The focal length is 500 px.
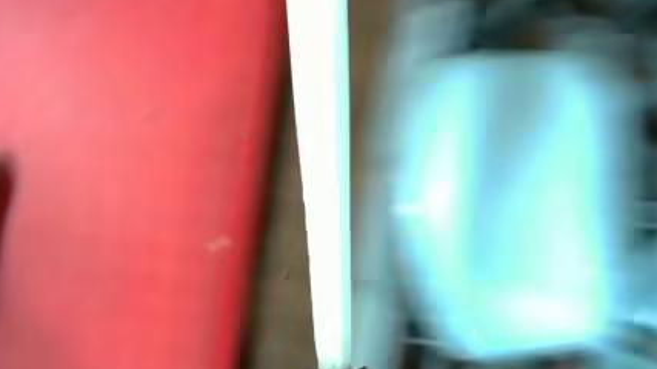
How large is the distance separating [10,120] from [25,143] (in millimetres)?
14

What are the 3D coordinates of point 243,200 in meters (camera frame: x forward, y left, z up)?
(0.259, 0.043, -0.009)

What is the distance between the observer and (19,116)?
261mm

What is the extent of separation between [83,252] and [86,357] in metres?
0.06

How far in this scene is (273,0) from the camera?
0.26m

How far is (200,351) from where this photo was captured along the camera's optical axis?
0.850 feet

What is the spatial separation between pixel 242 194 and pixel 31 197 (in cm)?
11.1

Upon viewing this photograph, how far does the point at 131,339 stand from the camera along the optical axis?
0.26m

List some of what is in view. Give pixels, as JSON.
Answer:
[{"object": "white spoon", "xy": [314, 166]}, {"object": "light blue bowl", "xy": [508, 212]}]

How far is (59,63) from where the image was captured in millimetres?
261

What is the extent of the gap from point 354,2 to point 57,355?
0.24 meters

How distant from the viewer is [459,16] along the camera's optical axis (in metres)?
0.25

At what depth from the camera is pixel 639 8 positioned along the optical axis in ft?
0.78

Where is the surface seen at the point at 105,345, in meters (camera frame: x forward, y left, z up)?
(0.260, 0.118, -0.085)

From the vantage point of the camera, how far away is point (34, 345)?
26.1 centimetres
